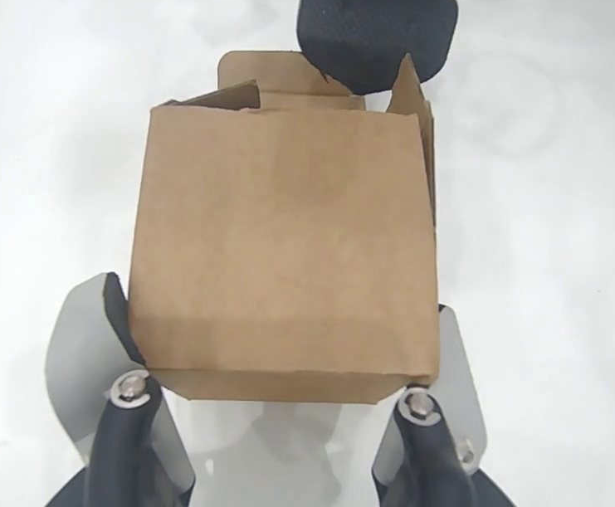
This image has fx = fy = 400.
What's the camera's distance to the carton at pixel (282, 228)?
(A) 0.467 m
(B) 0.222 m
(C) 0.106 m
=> C
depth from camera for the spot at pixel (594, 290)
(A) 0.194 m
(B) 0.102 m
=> A
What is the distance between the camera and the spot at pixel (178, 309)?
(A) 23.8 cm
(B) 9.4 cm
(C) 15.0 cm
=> B
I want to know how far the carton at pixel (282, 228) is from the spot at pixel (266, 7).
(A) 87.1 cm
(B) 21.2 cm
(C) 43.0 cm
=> B
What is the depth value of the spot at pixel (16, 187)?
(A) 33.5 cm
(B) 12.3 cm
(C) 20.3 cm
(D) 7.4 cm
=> C
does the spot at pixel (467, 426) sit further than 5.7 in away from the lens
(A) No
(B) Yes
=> A
